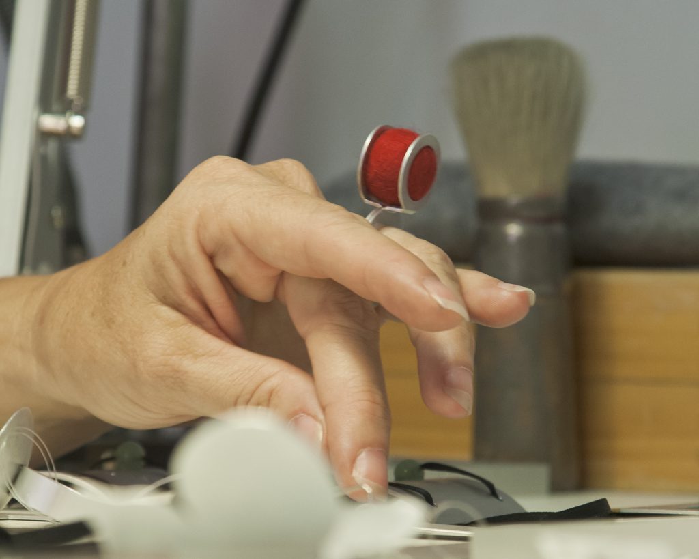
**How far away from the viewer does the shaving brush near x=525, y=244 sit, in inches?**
21.2 inches

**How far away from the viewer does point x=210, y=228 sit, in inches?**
13.2 inches

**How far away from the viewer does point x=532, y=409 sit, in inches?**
20.8 inches

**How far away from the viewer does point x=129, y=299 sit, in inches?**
13.9 inches

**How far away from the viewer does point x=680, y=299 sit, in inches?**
22.3 inches

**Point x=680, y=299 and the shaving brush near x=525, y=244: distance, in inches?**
3.1 inches

